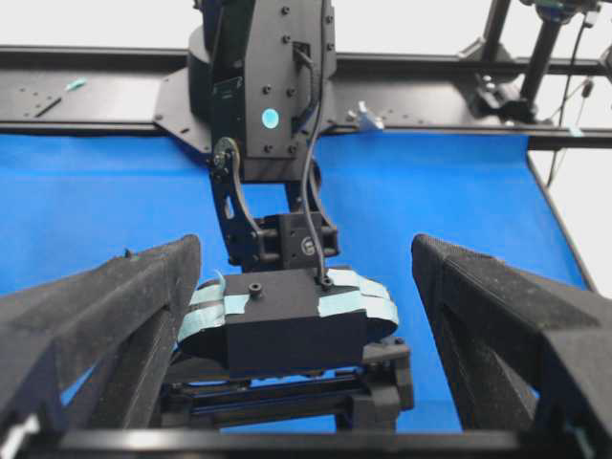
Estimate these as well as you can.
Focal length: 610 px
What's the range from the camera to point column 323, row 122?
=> Looks like 25.7 inches.
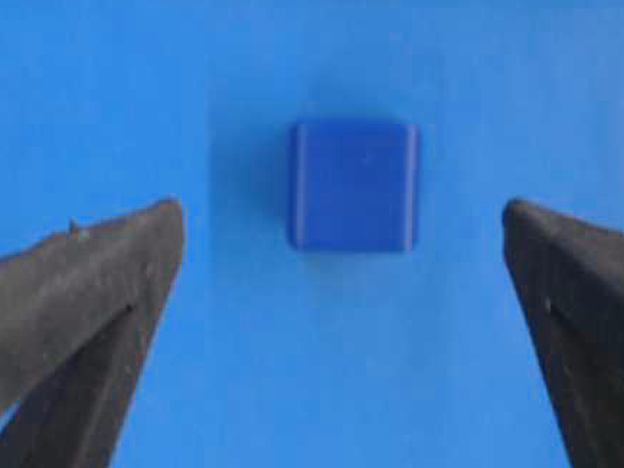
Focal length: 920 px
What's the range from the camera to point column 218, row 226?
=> Looks like 12.4 inches.
